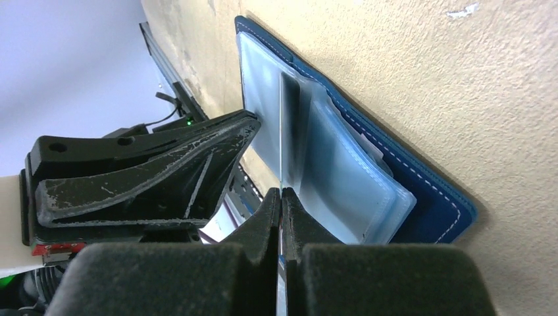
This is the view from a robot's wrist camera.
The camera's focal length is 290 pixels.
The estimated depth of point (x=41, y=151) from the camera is fifteen centimetres.
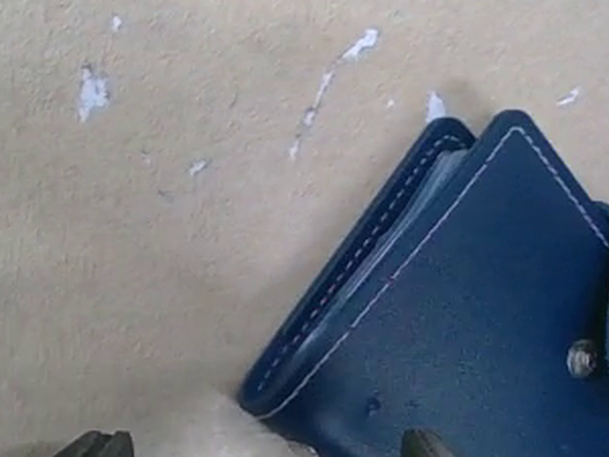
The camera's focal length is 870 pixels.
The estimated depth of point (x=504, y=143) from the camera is seventeen centimetres.
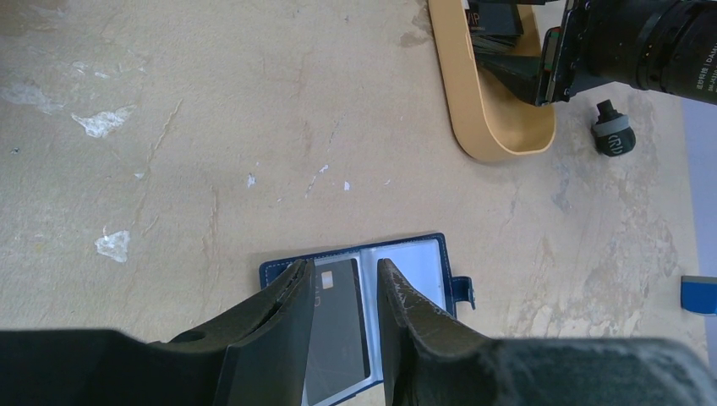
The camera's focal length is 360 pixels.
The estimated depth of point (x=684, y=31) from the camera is twenty-two centimetres.
